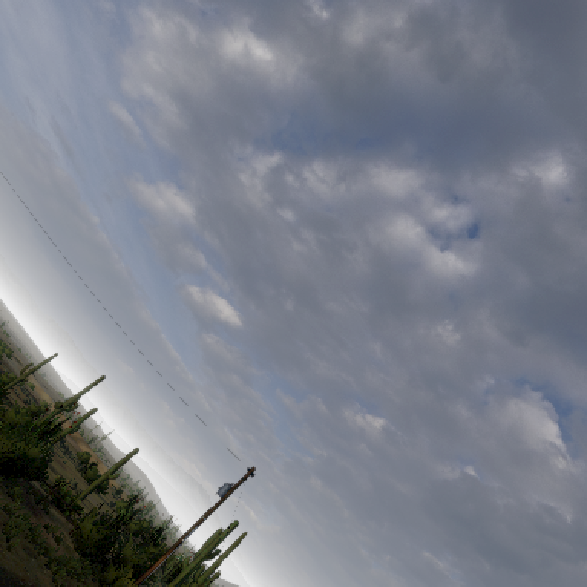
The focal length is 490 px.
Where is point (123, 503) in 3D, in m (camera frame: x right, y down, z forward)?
(-24.74, 30.81, 72.44)

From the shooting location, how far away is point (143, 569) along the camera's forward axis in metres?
25.2

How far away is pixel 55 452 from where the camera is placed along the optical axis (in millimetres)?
57558

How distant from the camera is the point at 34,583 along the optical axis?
1501 centimetres

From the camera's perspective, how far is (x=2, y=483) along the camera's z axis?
65.1ft

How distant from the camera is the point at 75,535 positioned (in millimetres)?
22018

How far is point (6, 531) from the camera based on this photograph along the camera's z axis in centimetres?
1569

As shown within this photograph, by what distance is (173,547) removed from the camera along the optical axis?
22.1 m

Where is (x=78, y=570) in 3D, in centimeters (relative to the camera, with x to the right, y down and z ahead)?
(-812, 1057, 1885)

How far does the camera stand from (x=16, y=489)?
19530 mm

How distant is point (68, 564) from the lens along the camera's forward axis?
19.2 m
